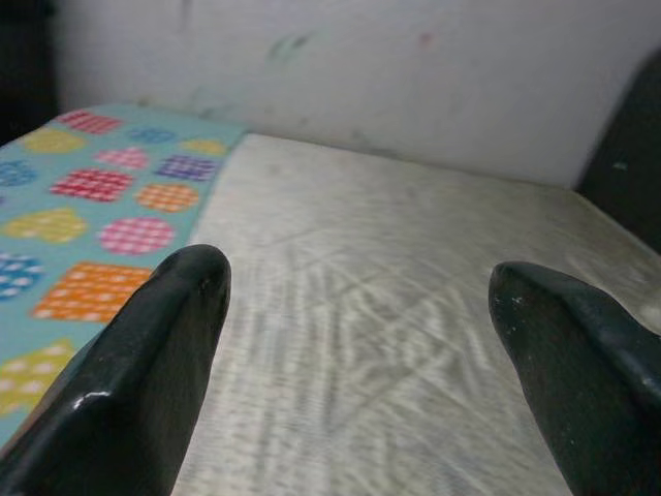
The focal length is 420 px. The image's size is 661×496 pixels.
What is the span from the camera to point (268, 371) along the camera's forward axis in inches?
21.80

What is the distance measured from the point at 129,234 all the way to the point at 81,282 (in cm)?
15.0

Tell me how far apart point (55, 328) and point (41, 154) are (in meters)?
0.573

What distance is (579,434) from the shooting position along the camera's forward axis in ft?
0.226

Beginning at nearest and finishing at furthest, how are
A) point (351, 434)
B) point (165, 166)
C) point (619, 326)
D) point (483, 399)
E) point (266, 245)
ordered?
point (619, 326)
point (351, 434)
point (483, 399)
point (266, 245)
point (165, 166)

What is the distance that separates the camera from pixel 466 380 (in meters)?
0.609

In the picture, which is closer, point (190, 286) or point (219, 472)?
point (190, 286)

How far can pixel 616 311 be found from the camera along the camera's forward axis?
70 millimetres

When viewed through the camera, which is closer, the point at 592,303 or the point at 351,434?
the point at 592,303

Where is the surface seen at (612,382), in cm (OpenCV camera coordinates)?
(4.1, 2.0, 6.2)

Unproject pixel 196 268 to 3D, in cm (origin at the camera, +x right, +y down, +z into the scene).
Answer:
(-2.8, 0.4, 8.7)

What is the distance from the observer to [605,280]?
961mm

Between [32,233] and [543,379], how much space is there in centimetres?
84.0

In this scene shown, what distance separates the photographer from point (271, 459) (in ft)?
1.487

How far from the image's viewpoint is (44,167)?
897mm

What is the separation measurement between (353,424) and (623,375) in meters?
0.491

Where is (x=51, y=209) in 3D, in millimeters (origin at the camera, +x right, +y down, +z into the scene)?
(-523, -70, 780)

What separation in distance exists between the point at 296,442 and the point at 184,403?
1.455 feet

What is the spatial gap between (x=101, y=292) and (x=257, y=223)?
334mm

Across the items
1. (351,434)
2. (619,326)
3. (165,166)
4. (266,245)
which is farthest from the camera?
(165,166)

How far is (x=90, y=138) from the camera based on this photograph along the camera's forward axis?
3.446ft

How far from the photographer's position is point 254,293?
26.81 inches

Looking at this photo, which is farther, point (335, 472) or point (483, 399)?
point (483, 399)
